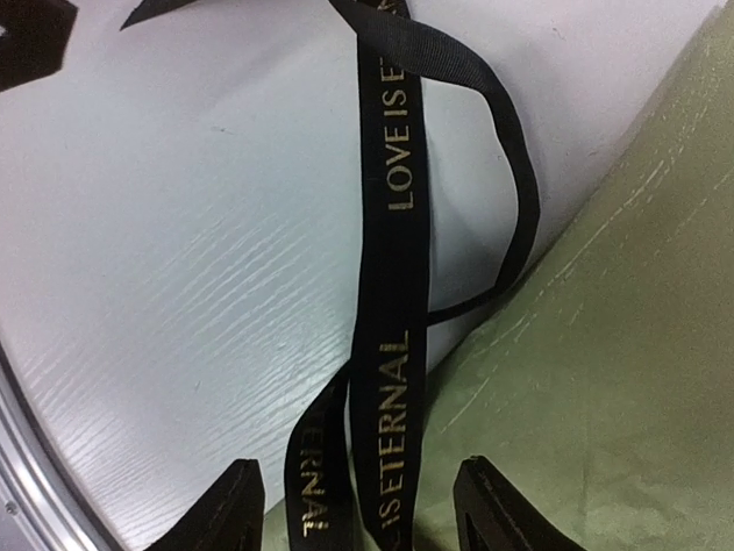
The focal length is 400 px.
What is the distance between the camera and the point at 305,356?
6.19 inches

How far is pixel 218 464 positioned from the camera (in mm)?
166

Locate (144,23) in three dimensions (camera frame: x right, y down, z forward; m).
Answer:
(-0.118, -0.136, 0.163)

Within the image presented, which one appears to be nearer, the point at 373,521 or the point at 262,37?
the point at 373,521

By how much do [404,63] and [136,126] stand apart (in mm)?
129

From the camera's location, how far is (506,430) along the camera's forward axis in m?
0.121

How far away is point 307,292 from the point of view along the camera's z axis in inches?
6.14

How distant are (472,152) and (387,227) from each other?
1.74 inches

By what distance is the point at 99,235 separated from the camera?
17.0 centimetres

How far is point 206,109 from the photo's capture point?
0.159 metres

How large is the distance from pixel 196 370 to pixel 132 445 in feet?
0.222

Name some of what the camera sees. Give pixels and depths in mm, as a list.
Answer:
- green paper (599, 346): 114 mm
- black ribbon (390, 346): 131 mm

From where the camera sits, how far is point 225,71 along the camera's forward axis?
0.516 feet

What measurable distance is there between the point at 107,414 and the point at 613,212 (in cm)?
24.8

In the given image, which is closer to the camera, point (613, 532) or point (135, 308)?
point (613, 532)

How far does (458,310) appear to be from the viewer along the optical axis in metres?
0.147

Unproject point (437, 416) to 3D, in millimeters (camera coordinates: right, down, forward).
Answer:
(24, 48, 129)

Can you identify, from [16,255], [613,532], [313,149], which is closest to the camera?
[613,532]
